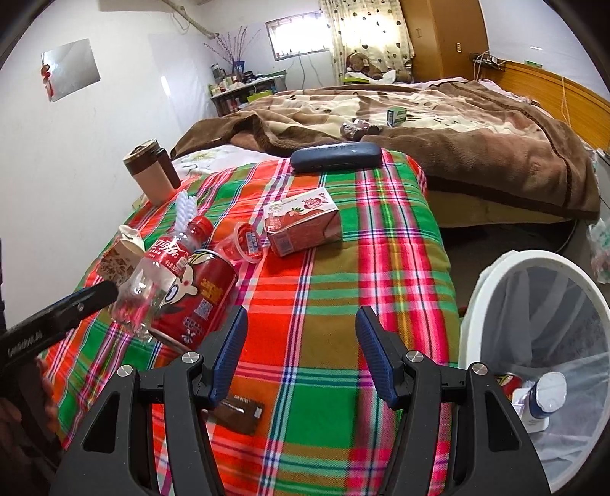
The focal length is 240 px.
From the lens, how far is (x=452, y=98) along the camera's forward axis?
2.981ft

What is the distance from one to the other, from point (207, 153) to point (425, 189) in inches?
27.92

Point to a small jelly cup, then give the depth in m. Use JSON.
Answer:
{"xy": [246, 242], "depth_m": 0.238}

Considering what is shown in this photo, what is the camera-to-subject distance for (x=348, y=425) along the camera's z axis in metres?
0.115

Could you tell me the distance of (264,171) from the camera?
1.320 ft

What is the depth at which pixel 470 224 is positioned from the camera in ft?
1.811

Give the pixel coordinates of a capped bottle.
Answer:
(545, 397)

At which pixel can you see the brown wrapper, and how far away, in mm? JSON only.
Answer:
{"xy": [238, 414], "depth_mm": 131}

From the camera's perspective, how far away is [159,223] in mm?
370

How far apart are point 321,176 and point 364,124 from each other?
0.450 meters

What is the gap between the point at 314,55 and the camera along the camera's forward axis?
1.843 m

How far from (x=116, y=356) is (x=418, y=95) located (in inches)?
63.91

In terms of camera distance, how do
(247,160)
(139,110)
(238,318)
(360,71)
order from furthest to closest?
(360,71) > (139,110) > (247,160) > (238,318)

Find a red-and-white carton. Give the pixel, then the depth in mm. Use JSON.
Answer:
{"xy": [303, 227], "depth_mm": 214}

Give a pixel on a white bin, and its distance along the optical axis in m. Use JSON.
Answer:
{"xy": [492, 290], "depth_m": 0.140}

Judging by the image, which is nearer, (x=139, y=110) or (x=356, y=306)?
(x=356, y=306)

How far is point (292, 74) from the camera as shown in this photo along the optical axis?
6.649 ft

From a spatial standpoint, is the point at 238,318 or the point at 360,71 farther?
the point at 360,71

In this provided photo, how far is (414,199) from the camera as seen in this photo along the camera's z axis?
0.256 metres

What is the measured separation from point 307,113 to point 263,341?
95.7 centimetres

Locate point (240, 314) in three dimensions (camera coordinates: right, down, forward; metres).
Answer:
(-0.028, 0.029, 0.107)

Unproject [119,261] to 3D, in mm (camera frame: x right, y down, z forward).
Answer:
(-226, 11, 235)
